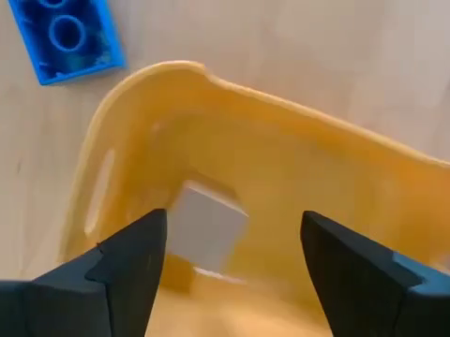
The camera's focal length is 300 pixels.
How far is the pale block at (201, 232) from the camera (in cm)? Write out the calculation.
Real span ≈ 3.0 cm
Edge pixels: (187, 259), (218, 201)
Apparent span = √((218 − 187)² + (259 − 201)²) = 66 px
Depth = focal length × real span ÷ apparent span = 300 × 3.0 ÷ 66 = 13.6 cm
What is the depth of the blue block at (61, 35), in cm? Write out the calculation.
Real span ≈ 3.7 cm
Edge pixels: (24, 45), (114, 21)
Apparent span = √((114 − 24)² + (45 − 21)²) = 93 px
Depth = focal length × real span ÷ apparent span = 300 × 3.7 ÷ 93 = 11.9 cm
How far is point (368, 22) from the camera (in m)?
0.15
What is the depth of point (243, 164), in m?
0.16
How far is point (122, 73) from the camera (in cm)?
14.1
